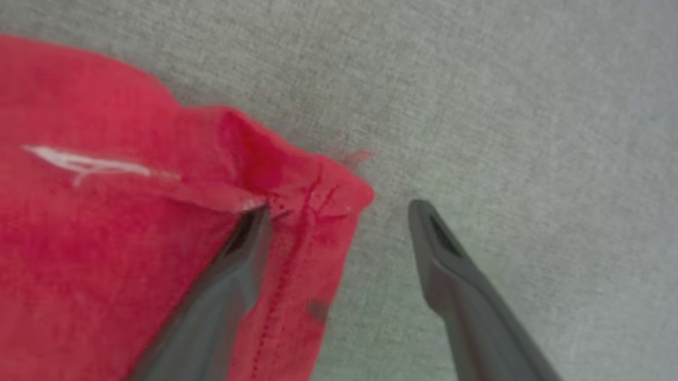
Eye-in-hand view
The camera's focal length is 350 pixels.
[request] how far past the spot at pixel (61, 35) is the spot at pixel (463, 193), depth-wise
[reply] 0.040 m
[request] How far into the scene is the spot at pixel (560, 183), counting from the camera?
[reply] 0.128 m
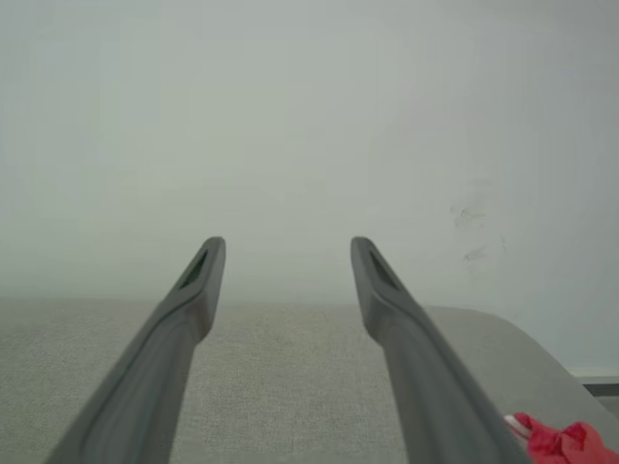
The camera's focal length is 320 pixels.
[request] How far into the scene is the spot at pixel (323, 206), counting from the camera?
[reply] 0.617 m
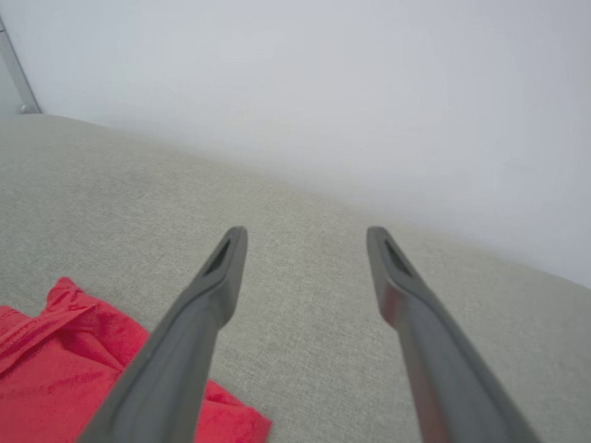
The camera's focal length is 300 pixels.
[request] How far into the scene is the spot at pixel (354, 178), counting from the camera?
[reply] 0.588 m
